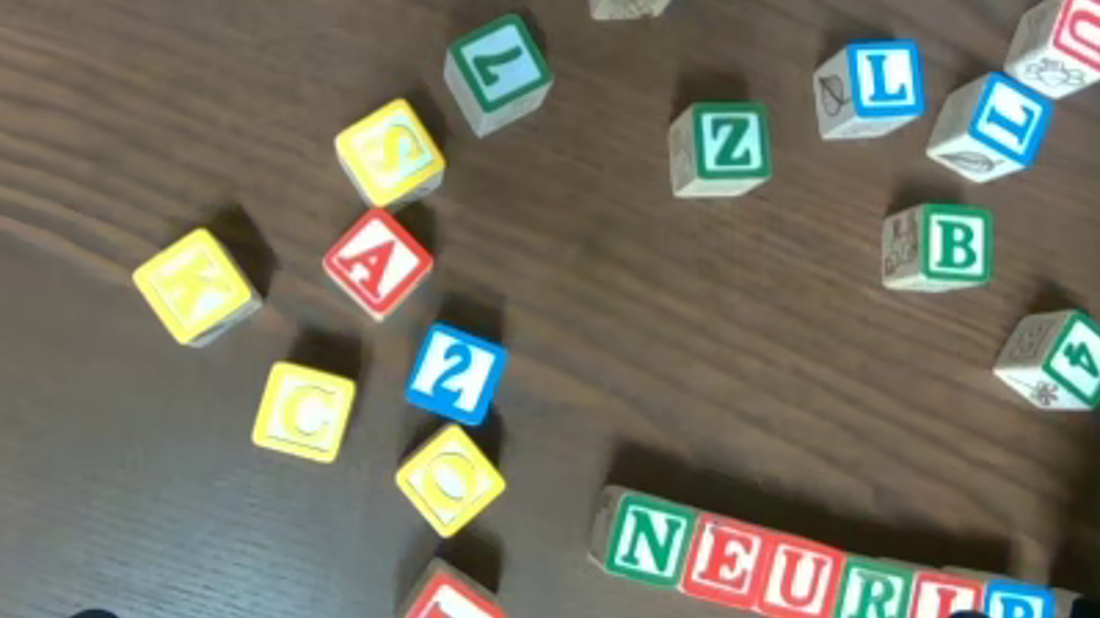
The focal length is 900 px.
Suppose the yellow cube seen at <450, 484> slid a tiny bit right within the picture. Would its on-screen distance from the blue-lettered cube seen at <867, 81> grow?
no

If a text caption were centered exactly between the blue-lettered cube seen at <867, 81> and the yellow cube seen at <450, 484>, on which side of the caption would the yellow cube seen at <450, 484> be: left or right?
left

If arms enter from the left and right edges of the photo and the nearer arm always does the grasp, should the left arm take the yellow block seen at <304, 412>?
yes

